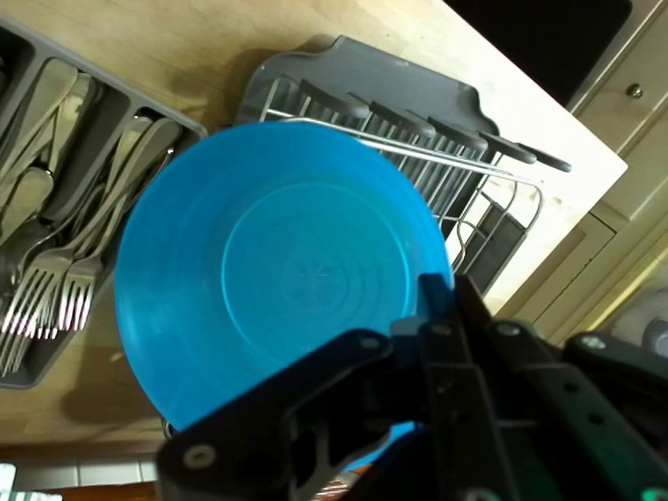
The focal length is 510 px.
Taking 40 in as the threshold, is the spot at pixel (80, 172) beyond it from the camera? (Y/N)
N.
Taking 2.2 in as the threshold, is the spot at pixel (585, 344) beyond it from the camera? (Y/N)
Y.
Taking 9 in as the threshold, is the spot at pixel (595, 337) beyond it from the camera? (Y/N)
N.
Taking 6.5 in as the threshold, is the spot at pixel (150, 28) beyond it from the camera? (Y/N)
Y.
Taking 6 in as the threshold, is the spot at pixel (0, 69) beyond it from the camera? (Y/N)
Y.
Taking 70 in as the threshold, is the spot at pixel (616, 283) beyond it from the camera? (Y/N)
N.
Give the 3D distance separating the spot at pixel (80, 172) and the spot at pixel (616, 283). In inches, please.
41.5 in.
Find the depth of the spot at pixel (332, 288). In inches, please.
8.3 in.
